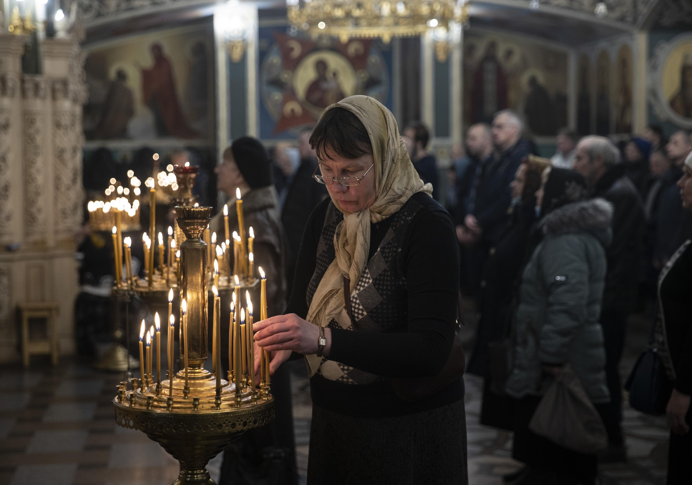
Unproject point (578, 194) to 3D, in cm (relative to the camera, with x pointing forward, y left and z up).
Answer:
(361, -105, 22)

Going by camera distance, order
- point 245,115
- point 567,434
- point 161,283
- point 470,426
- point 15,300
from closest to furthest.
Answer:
point 161,283
point 567,434
point 470,426
point 15,300
point 245,115

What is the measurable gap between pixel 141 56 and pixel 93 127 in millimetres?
1620

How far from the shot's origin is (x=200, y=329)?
1.80 meters

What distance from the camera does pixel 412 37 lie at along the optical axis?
1438cm

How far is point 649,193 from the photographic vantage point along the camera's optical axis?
8789 mm

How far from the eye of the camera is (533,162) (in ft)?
13.0

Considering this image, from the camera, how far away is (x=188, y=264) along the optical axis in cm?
179

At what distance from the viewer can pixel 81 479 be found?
4.09 meters

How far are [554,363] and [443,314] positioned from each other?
1.84 metres

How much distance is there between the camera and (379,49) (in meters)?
14.9

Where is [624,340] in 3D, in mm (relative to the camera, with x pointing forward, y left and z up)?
(4371, -1523, -536)

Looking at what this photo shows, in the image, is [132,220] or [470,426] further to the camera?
[470,426]

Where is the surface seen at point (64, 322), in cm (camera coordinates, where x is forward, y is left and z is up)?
(722, 255, -73)

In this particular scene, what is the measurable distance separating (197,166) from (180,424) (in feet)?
4.51

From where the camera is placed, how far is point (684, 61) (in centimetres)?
1286

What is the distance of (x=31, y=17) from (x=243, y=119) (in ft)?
23.5

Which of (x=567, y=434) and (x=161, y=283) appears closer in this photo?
(x=161, y=283)

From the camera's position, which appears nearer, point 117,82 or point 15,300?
point 15,300

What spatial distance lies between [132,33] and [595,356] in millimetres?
13051

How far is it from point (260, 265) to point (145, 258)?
0.85 m

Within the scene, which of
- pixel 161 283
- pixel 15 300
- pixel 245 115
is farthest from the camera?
pixel 245 115

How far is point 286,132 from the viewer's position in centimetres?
1463
